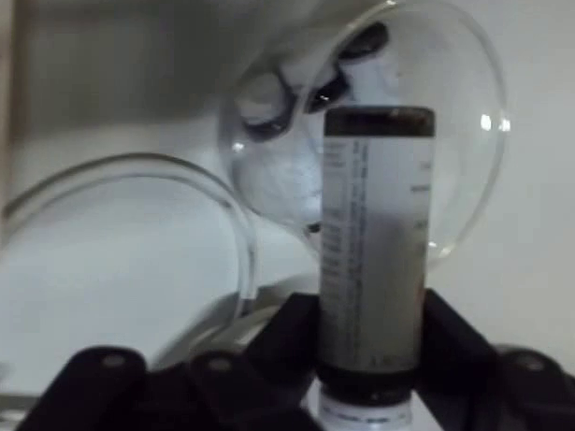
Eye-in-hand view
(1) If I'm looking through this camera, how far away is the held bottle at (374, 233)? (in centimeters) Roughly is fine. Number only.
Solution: 14
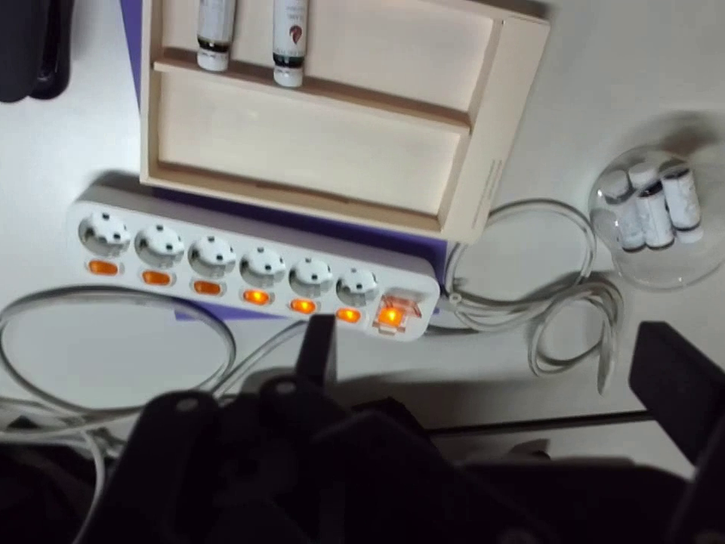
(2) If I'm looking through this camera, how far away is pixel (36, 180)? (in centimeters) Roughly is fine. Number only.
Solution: 50
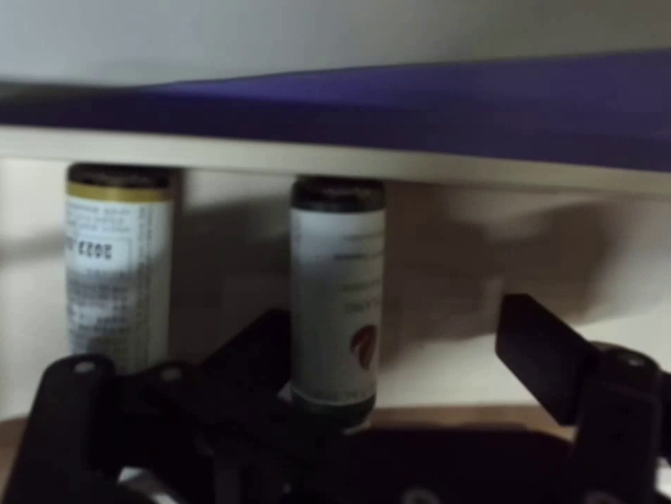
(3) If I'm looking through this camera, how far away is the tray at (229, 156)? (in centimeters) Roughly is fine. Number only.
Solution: 11
